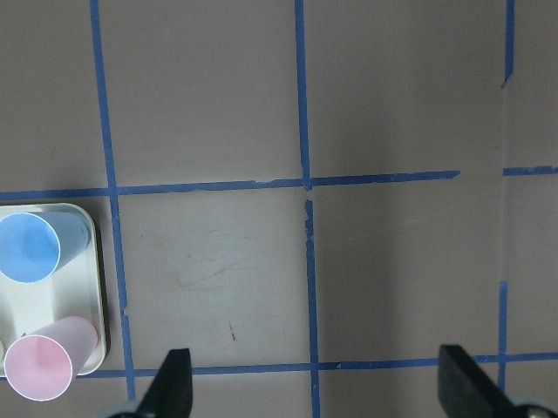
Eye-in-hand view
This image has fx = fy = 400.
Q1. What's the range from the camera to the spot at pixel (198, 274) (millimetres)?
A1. 512 mm.

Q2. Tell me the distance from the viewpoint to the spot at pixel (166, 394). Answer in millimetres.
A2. 116 mm.

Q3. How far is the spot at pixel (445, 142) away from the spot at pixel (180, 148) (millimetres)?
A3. 321 mm.

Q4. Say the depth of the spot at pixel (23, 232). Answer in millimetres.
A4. 461 mm.

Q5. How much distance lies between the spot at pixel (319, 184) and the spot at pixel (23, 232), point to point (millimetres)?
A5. 347 mm.

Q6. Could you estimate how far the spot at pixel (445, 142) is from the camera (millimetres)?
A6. 487 mm.

